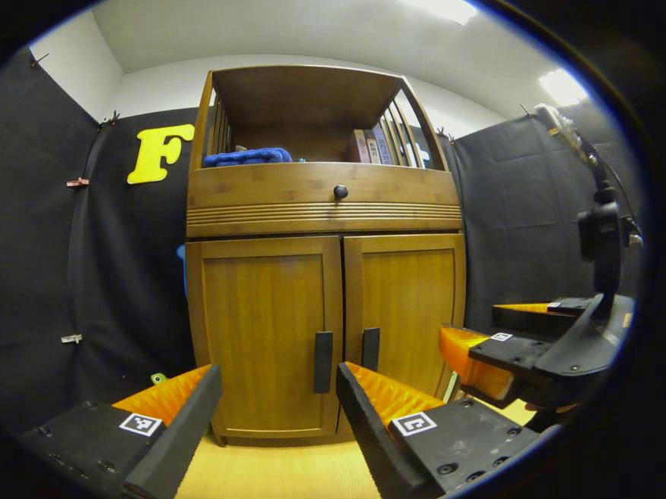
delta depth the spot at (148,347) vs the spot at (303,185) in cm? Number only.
19.6
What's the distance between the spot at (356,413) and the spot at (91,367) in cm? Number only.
103.7
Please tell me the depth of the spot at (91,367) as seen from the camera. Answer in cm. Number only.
44.8
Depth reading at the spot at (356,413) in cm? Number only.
9.3
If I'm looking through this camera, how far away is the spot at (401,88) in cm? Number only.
62.8
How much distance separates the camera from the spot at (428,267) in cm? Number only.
45.9
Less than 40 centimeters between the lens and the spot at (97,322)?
no
